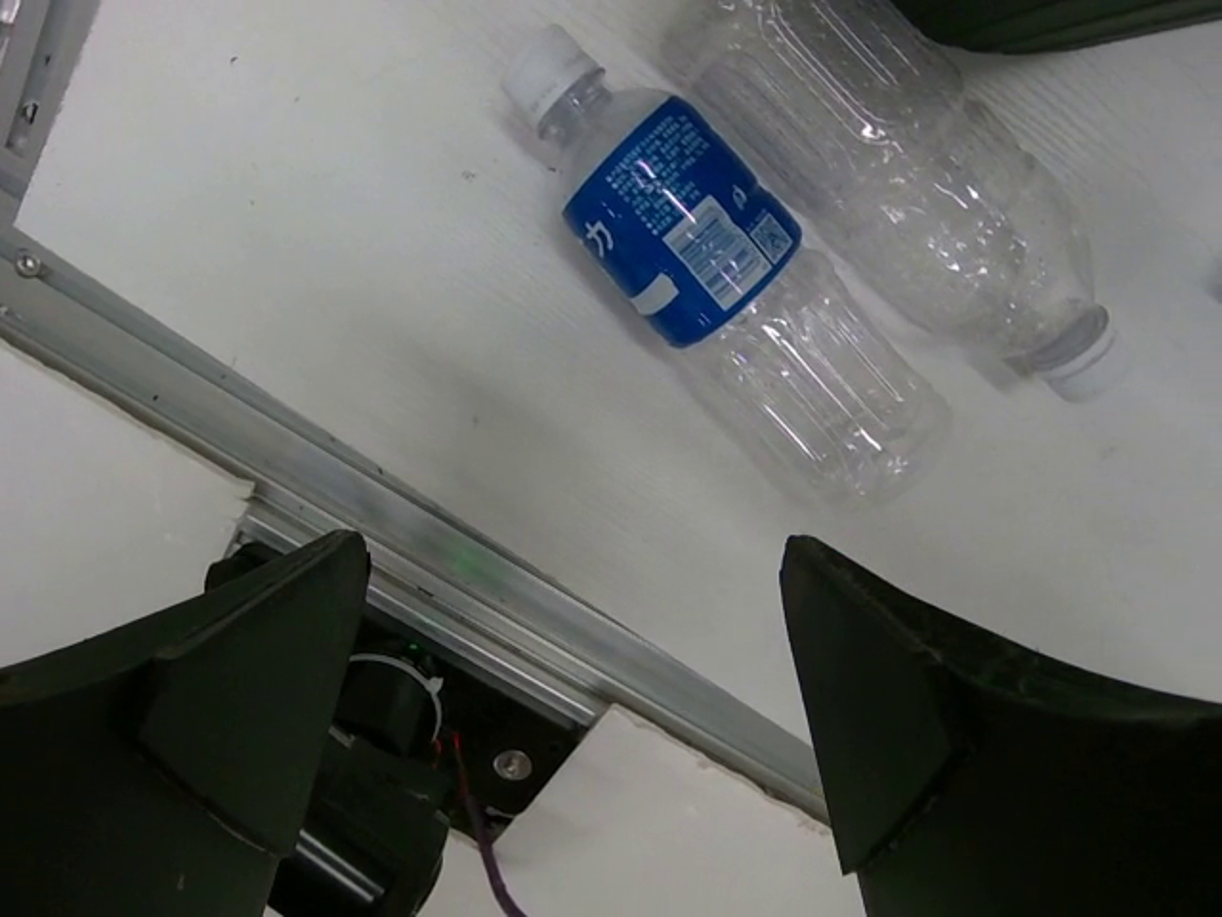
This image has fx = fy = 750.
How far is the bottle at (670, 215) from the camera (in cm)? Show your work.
True size ≈ 21.0 cm
Edges: (531, 45), (897, 492)
Size in pixels = √((897 - 531)² + (492 - 45)²) = 578 px
Depth = focal length · true size / size in pixels = 750 · 21.0 / 578 = 27.2 cm
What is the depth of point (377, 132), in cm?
30.2
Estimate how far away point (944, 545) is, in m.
0.350
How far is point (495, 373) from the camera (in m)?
0.335
